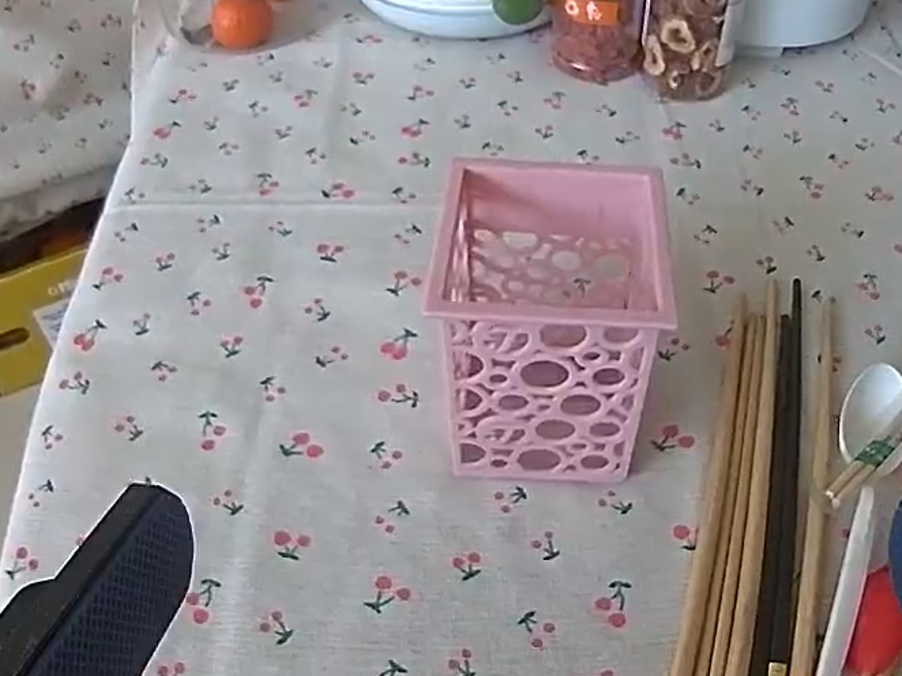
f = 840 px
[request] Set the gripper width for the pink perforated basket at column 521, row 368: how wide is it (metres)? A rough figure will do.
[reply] 0.07 m
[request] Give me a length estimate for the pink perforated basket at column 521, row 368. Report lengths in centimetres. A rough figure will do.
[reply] 12 cm
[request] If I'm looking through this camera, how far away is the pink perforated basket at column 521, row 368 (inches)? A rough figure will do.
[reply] 11 in
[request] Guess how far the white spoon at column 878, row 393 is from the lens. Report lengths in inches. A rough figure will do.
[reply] 14 in
